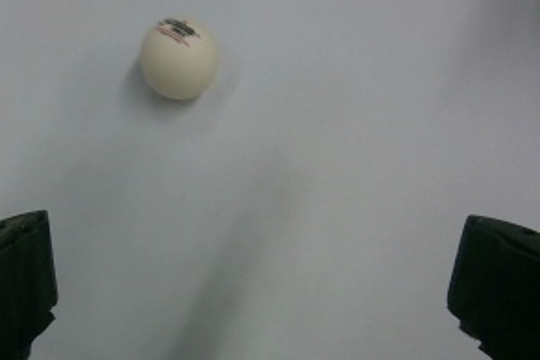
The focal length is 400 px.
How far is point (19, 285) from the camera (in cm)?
7.6
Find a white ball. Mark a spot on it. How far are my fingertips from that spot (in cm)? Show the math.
Where the fingertips would meet: pixel (250, 235), depth ≈ 11.2 cm
White ball: pixel (180, 54), depth ≈ 18.7 cm
Forward = object depth - fingertip depth = 18.7 - 11.2 = 7.5 cm
Right of the fingertips ≈ -2.6 cm
Down from the fingertips ≈ -8.0 cm
Total distance = √(forward² + right² + down²) = √(7.5² + (-2.6)² + (-8.0)²) = 11.3 cm
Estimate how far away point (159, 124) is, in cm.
21.8
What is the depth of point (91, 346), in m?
0.193
